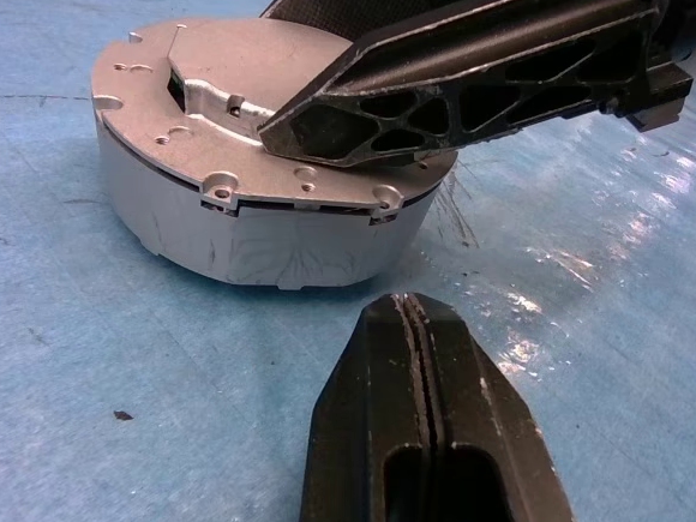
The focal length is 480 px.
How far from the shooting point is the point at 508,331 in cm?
13.7

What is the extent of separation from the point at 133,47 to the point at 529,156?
0.185m

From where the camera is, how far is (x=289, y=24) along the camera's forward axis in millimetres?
137

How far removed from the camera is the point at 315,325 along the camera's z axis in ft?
0.380

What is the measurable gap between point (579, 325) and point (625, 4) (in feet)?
0.322

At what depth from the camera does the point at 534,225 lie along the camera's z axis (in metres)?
0.187

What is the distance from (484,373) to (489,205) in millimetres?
128

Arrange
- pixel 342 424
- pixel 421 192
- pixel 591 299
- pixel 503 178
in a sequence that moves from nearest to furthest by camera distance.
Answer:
1. pixel 342 424
2. pixel 421 192
3. pixel 591 299
4. pixel 503 178

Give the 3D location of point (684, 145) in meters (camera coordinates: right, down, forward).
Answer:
(0.245, -0.084, 0.334)

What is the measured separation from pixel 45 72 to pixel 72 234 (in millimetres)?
86

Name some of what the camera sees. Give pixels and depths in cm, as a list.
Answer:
- motor housing [259, 209]: 9.6 cm

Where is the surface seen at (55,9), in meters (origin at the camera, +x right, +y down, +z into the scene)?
(-0.124, -0.108, 0.205)

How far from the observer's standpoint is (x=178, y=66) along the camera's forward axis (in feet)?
0.351

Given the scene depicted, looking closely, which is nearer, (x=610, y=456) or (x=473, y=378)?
(x=473, y=378)

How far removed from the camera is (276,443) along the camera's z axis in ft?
0.300

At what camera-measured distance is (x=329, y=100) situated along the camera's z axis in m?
0.091

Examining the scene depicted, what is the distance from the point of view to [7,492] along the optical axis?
2.89 inches

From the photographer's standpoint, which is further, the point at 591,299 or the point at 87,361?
the point at 591,299
